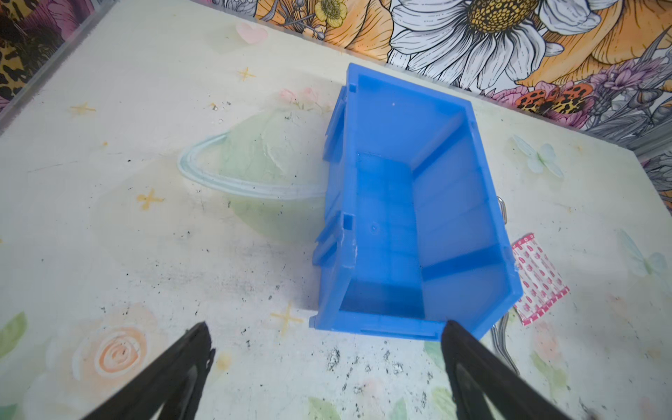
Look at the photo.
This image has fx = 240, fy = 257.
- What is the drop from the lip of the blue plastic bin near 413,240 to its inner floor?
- 4.4 inches.
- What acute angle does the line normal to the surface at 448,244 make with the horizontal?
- 4°.
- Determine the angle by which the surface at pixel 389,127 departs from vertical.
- 6°.
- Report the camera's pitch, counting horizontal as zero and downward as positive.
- 60°.
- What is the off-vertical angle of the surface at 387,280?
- 88°.
